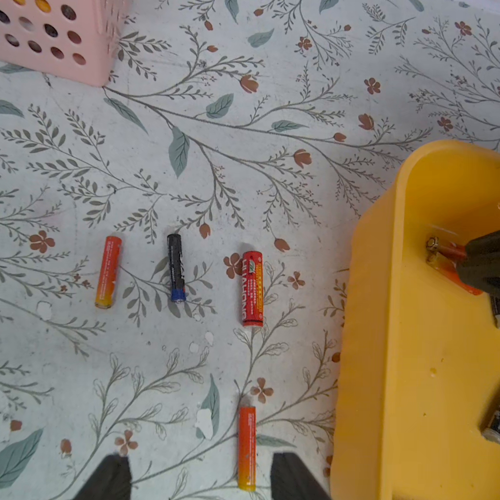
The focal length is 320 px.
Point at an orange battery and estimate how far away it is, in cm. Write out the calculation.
Position in the image: (113, 242)
Opposite edges: (102, 308), (114, 236)
Size in the image = √((114 − 102)² + (308 − 236)²) = 73 px
Physical size ≈ 4.4 cm
Depth = focal length × physical size ÷ size in the image = 320 × 4.4 ÷ 73 = 19.3 cm
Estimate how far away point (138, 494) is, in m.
0.182
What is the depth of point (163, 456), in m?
0.189
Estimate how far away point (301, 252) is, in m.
0.238
